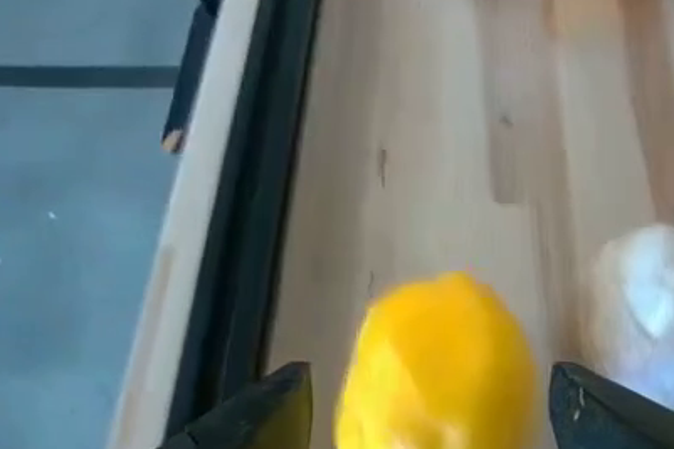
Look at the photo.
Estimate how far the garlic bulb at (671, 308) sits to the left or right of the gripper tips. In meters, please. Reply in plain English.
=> From here, 0.058 m to the right.
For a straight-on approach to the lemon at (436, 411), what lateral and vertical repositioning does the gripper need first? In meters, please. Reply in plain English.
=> 0.000 m to the left and 0.006 m down should do it.
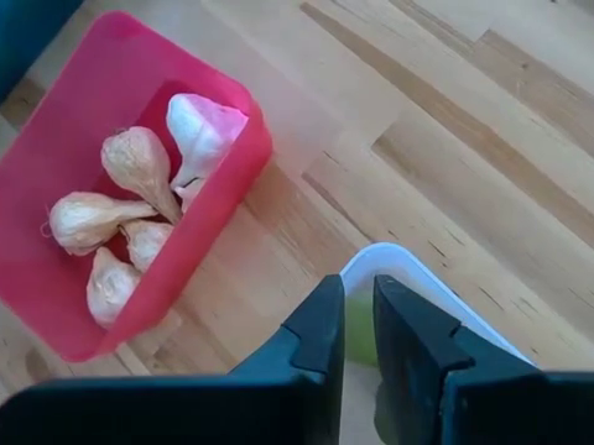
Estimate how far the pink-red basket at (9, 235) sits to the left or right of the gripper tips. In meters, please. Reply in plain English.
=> From here, 0.225 m to the left.
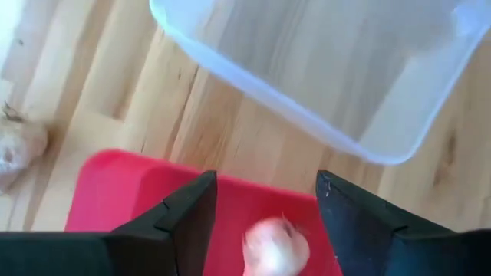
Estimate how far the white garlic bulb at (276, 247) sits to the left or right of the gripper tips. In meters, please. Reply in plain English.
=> From here, 0.009 m to the right.
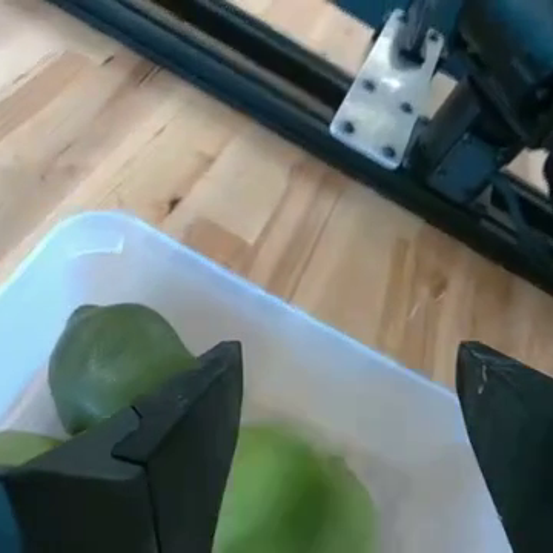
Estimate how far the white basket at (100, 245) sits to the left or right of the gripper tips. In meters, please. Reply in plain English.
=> From here, 0.083 m to the left.
